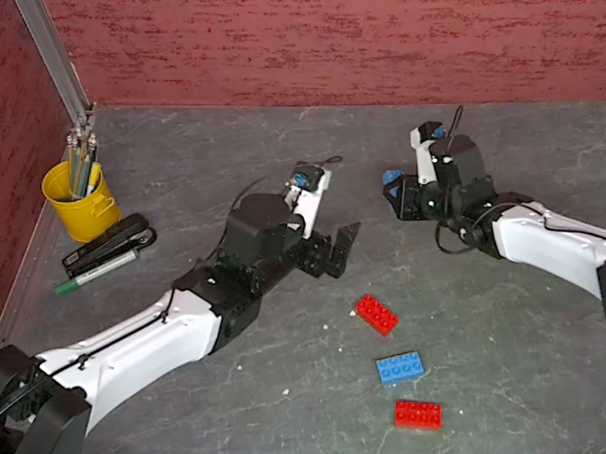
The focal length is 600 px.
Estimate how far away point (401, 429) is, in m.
0.837
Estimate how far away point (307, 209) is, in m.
0.746
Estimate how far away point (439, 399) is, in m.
0.870
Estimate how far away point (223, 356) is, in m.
0.905
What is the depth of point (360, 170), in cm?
113.9
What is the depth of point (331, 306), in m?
0.959
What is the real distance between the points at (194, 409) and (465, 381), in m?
0.396
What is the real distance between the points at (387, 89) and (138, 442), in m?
0.774
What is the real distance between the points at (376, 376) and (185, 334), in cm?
39.3
